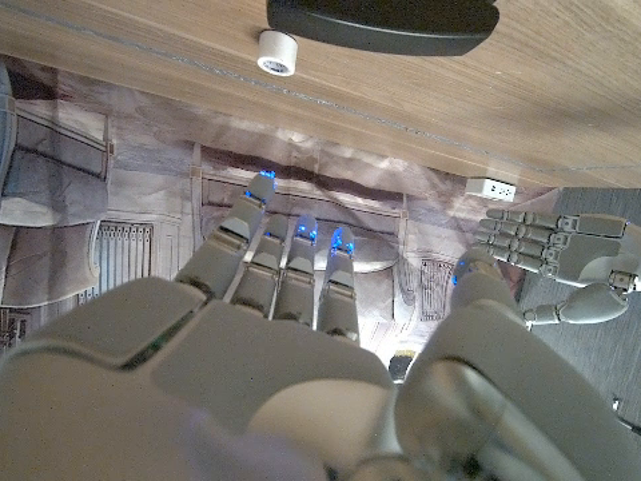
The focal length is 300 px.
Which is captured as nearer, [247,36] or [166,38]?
[247,36]

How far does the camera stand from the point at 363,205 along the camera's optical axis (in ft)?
2.756

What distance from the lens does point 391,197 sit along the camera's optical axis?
2.909ft

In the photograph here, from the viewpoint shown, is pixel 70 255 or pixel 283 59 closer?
pixel 283 59

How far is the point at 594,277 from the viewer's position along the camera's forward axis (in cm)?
39.1

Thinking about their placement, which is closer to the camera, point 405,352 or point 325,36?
point 325,36

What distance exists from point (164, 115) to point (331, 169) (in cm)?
39.7

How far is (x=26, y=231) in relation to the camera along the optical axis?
615mm

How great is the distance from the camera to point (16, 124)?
0.585 m

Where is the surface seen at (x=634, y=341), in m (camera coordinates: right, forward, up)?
(1.490, 1.374, -0.443)

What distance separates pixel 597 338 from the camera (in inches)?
59.99

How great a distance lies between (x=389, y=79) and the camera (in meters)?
0.372

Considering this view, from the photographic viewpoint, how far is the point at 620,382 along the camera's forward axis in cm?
141.8

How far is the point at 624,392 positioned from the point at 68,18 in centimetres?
225.2

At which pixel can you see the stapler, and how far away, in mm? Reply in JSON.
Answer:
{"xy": [381, 24], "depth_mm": 188}

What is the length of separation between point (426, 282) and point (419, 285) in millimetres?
31

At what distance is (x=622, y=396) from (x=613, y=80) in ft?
6.022

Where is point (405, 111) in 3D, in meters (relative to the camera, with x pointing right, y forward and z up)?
(0.135, 0.475, 0.188)
